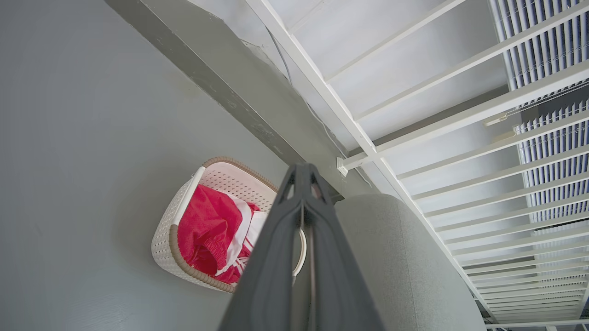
Query: From this vantage point, how far off is the point at <463, 315>?
Result: 0.574 m
Query: Depth estimate for the point at <175, 313>, please.
Result: 0.401 m
Query: Tell me the distance between the camera and the point at <416, 108>.
Result: 1.036 m
Query: Distance of the point at <454, 186> from the lens?
Result: 1.046 m
Query: Which is the far one, the point at <93, 180> or the point at <274, 59>?
Result: the point at <274, 59>
Query: Is the gap between the camera and the point at <289, 15> smaller than 1.6 m?
Result: yep
Query: I'm wondering how far the point at <454, 186> is from the point at <289, 15>.
Result: 1.042 m
Query: dist the point at <416, 108> to the point at <93, 180>?
Result: 1.161 m
